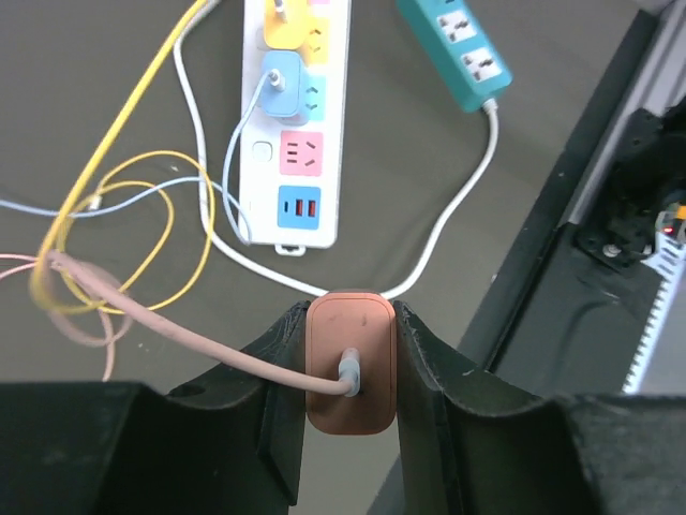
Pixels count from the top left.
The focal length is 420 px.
What's the camera depth reading for point (x=355, y=461), in mm? No need to be exact.
337 millimetres
Distance of point (x=299, y=425) from the lens, in mm? No need to be exact.
114 millimetres
How far is point (x=179, y=85) away from point (x=299, y=425), in mm? No need to be exact.
379 millimetres
What's the z-distance of point (x=240, y=98) from the camera, in mm? No need to be exact.
401 millimetres
Distance between point (x=422, y=474) and point (x=181, y=160) please
Answer in mm. No need to be exact.
360 millimetres
Say whether point (x=181, y=160) is located less than 740 millimetres from the camera that shot this. True or false?
True
